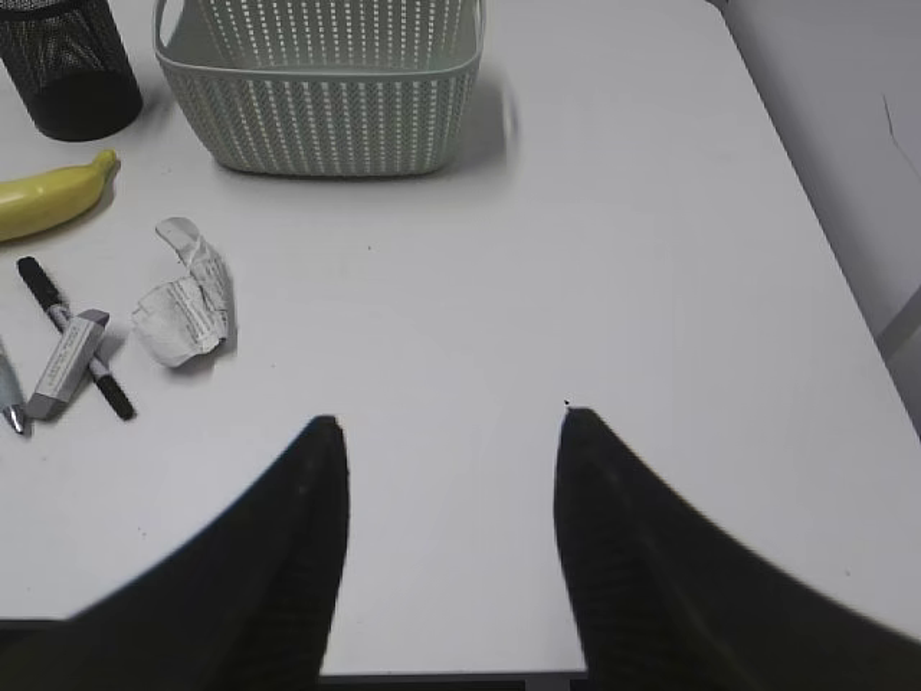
Operator: If the robot shifts sideways to the camera's left, does it go toward or away from the banana at (36, 202)? Answer in JSON.
Robot: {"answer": "toward"}
Operator: If the gripper moved a little to the left in this view, would it get closer to the silver pen at (10, 395)? Answer in JSON.
Robot: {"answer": "yes"}
